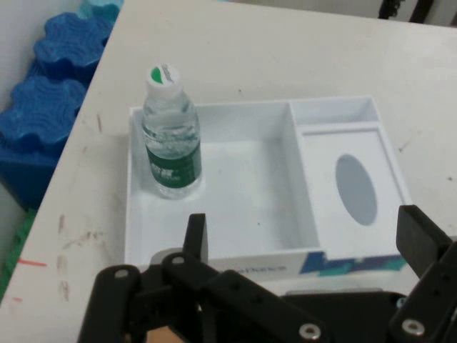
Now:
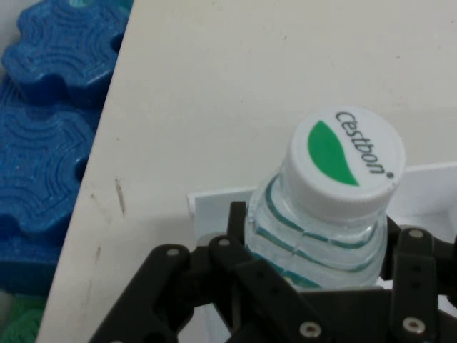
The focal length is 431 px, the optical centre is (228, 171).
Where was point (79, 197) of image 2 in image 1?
[76, 122]
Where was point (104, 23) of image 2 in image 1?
[99, 29]
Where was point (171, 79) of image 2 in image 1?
[136, 63]
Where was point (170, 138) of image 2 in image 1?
[131, 95]
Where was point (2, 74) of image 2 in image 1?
[32, 58]
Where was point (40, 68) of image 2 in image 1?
[57, 54]
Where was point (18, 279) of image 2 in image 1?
[33, 186]
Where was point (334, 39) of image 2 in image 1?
[238, 45]
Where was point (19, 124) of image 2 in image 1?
[43, 85]
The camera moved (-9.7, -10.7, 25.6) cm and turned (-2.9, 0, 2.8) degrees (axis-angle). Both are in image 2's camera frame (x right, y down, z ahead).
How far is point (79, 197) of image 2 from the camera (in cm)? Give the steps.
In image 1: (76, 122)
Lens distortion: small
Corrected for the turn = (76, 122) rotated by (2.9, 0, -2.8) degrees = (72, 107)
Shift in y = 107 - 197 = -90 px
Pixels from centre = 107 - 171 = -64 px
Depth = (focal length * move down - pixels from centre * move ahead) / shift = (431 * (-10.7) - (-64) * 25.6) / (-90) = (-4611.7 - (-1638.4)) / (-90) = -2973.3 / (-90) = 33.0 cm
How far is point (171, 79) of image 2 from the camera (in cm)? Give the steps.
In image 1: (136, 63)
Lens distortion: small
Corrected for the turn = (136, 63) rotated by (2.9, 0, -2.8) degrees = (129, 44)
Shift in x = 129 - 171 = -42 px
Pixels from centre = 129 - 228 = -99 px
Depth = (focal length * move right - pixels from centre * move ahead) / shift = (431 * (-9.7) - (-99) * 25.6) / (-42) = (-4180.7 - (-2534.4)) / (-42) = -1646.3 / (-42) = 39.2 cm
